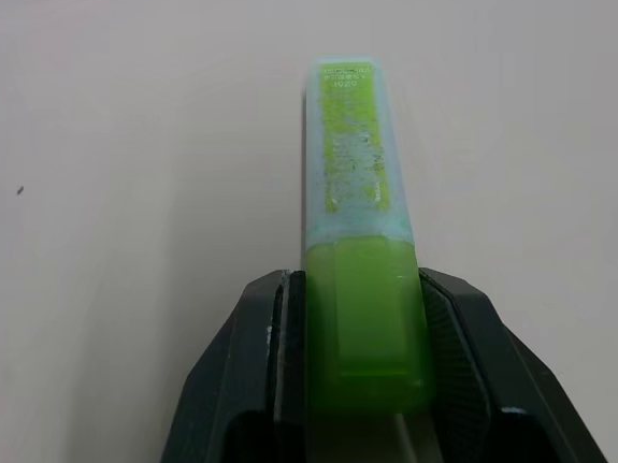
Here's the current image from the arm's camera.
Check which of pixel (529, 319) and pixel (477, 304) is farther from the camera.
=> pixel (529, 319)
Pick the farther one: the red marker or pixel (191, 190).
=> no red marker in view
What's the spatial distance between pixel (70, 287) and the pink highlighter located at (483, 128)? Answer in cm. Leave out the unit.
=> not in this picture
